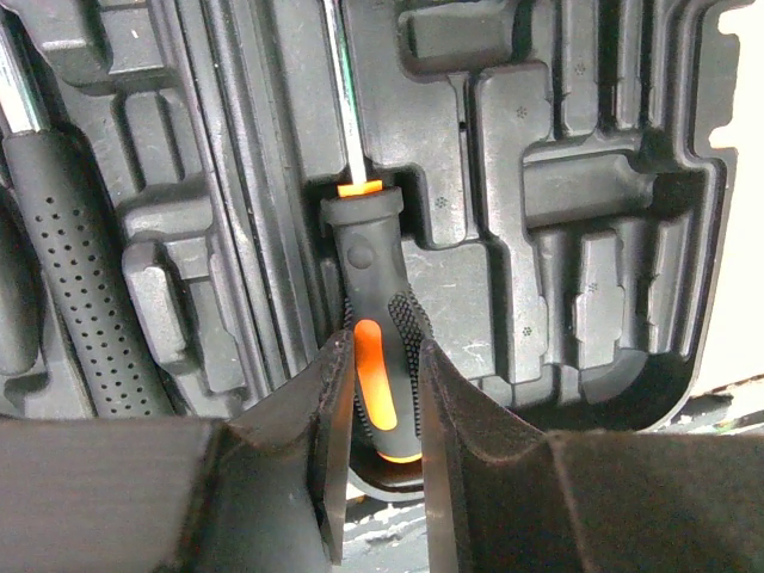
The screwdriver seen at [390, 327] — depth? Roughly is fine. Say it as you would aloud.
fourteen centimetres
